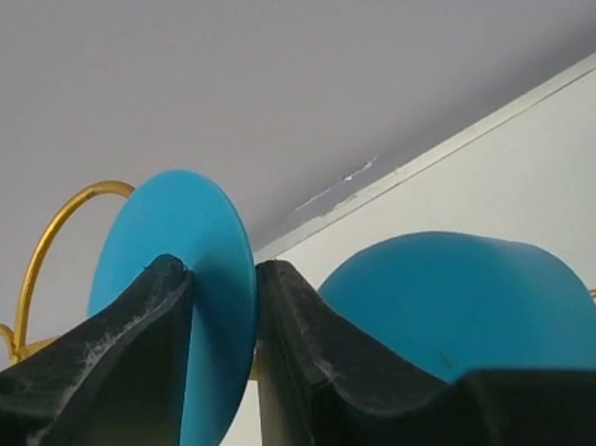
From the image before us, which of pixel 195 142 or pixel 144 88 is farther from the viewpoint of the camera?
pixel 195 142

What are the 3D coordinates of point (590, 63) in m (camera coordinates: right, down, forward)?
(0.200, -0.111, 0.452)

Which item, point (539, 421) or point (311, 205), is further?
point (311, 205)

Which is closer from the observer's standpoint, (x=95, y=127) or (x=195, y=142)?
(x=95, y=127)

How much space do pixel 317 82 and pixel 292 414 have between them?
1.238 feet

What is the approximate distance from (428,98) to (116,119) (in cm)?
23.3

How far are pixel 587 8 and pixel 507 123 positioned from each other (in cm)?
9.3

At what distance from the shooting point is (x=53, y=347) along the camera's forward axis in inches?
3.46

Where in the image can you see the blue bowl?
(466,306)

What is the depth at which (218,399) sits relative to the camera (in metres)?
0.126

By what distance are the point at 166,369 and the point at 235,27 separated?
1.004ft

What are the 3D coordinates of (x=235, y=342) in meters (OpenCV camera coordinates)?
(-0.013, 0.024, 0.125)

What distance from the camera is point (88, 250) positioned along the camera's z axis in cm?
58.7

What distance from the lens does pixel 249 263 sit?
12.7cm

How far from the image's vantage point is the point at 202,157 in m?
0.491

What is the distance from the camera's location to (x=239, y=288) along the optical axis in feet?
0.418

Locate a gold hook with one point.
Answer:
(47, 233)

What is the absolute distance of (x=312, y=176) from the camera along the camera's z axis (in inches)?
21.74

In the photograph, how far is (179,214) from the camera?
14.8 centimetres
